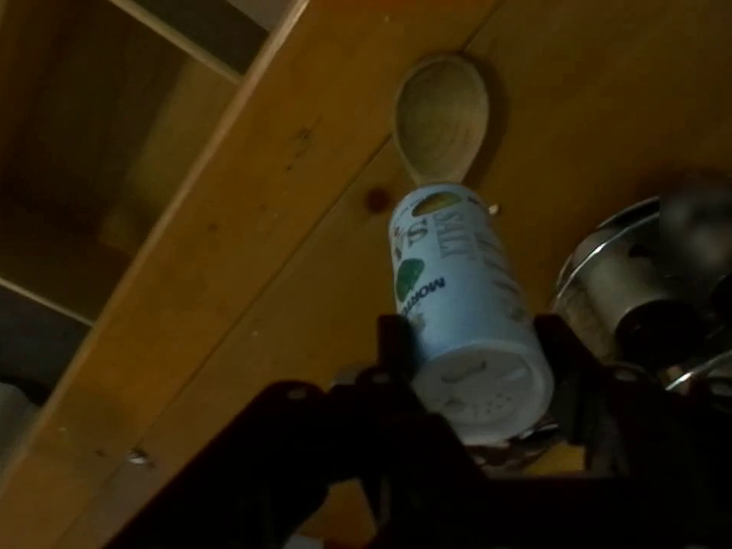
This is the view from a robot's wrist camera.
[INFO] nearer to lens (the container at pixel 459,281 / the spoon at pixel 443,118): container
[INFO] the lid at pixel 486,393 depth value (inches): 5.9
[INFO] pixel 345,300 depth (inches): 16.8
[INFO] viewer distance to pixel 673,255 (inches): 12.8
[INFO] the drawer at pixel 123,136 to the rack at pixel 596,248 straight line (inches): 20.0
